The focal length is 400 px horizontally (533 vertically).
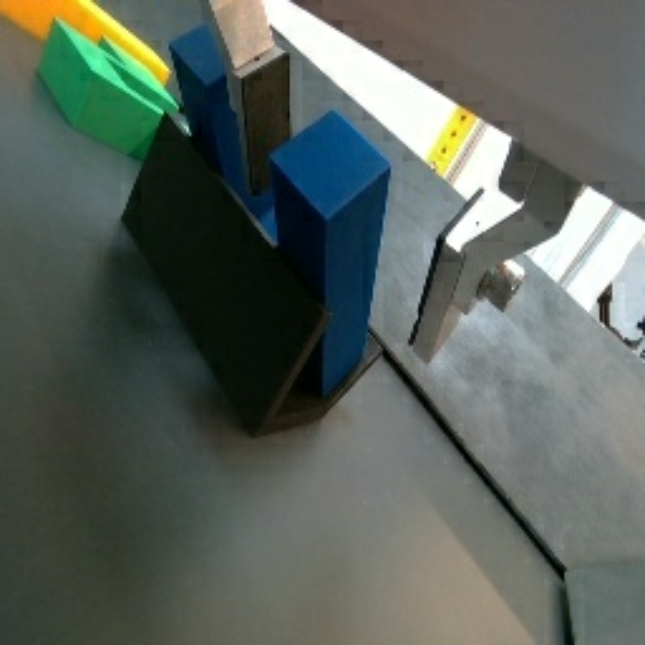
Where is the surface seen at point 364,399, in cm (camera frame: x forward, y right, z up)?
(27.0, 3.4, -3.8)

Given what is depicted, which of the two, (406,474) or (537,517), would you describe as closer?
(406,474)

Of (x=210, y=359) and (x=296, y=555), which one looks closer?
(x=296, y=555)

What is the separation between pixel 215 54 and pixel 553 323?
1.236 feet

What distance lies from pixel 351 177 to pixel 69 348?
3.92 inches

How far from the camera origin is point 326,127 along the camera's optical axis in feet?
0.457

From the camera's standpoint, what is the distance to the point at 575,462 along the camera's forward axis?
13.13 inches

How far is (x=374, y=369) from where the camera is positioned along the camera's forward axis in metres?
0.331

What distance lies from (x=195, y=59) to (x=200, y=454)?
11.6 cm

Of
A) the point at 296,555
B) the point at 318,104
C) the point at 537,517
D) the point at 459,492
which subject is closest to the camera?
the point at 296,555

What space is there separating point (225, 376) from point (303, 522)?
5.5cm

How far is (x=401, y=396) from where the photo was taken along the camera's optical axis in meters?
0.332

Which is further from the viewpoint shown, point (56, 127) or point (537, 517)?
point (537, 517)

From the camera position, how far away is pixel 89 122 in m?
0.247

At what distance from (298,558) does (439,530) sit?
4.46 inches

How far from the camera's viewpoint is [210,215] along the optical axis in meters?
0.173

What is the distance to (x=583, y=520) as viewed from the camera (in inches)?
12.32

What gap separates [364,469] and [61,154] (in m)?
0.203

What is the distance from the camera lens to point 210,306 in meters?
0.171

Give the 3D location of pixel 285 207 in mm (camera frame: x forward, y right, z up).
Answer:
(139, -10, 31)

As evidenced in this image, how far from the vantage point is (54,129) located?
223 millimetres

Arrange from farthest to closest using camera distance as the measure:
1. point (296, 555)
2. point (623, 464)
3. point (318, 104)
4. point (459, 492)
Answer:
point (318, 104) > point (623, 464) > point (459, 492) > point (296, 555)

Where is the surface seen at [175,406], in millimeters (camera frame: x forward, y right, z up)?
(140, -50, -22)
